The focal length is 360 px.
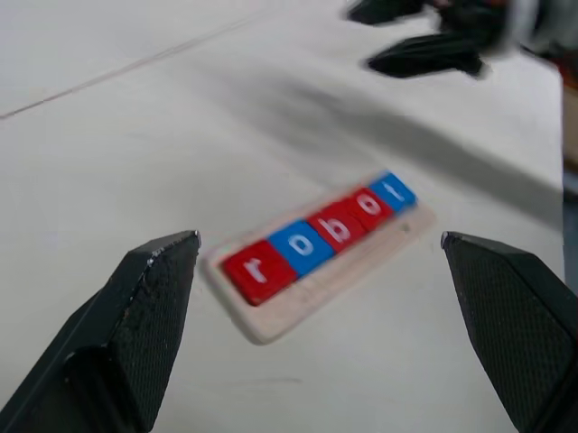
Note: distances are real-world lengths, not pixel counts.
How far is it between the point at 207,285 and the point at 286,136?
0.143 m

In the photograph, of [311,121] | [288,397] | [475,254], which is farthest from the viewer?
[311,121]

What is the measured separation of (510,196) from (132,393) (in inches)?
13.75

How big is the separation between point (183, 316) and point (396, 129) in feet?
0.975

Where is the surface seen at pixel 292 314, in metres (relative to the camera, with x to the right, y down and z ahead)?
(0.002, 0.051, 0.189)

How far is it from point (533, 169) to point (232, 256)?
337 millimetres

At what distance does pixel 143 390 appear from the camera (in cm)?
6.5

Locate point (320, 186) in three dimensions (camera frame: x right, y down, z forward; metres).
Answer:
(0.023, -0.023, 0.257)

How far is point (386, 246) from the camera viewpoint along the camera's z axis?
9.39 inches

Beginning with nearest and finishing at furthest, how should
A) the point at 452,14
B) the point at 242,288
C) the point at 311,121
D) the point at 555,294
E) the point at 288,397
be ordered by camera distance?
the point at 555,294
the point at 288,397
the point at 242,288
the point at 452,14
the point at 311,121

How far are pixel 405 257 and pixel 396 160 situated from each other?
101 millimetres

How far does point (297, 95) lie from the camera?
1.051 feet

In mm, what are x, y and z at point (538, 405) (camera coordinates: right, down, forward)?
(45, 34, 63)

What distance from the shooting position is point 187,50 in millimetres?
315

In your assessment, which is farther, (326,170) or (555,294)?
(326,170)

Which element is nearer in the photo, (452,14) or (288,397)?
(288,397)

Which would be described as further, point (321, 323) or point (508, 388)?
point (321, 323)

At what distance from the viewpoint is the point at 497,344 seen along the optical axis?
7.6cm

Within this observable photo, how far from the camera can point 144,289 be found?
67mm

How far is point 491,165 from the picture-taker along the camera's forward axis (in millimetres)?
345

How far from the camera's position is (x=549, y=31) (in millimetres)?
244

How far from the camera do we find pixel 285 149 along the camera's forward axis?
0.892 ft

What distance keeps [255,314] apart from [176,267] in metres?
0.106
